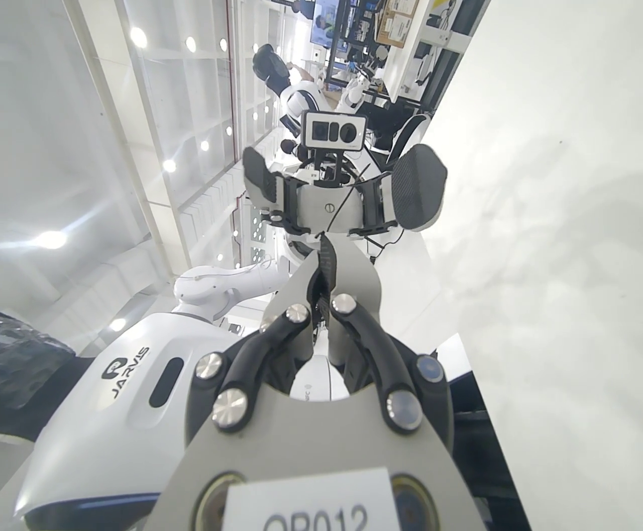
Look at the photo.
Operator: How far into the scene is point [181, 158], counting from the camera, in feet? Roughly is fine. Spell it out.
Robot: Thirteen feet.
Operator: Range to point [253, 247], in feet? Roughly is fine. Spell it out.
Robot: Nineteen feet.
Operator: Compute the norm of the vector from point [453, 174] to point [101, 497]. (Unit: feet) Roughly is fine. Spell it out.
Robot: Two feet.
Operator: Depth to point [453, 174], please. (Unit: feet) Roughly is fine. Spell it out.
Robot: One foot.
Operator: Point [133, 137] — depth, in feet? Roughly is fine. Spell it out.
Robot: Ten feet.
Operator: Depth reading at point [142, 163], in feet? Roughly is fine. Spell it out.
Robot: Eleven feet.
Operator: Who's closer to the camera, point [101, 497] or point [176, 266]?
Robot: Point [101, 497].
Operator: How distant is point [142, 163] from point [133, 137], in feet? Roughly is fine. Spell it out.
Robot: One foot.
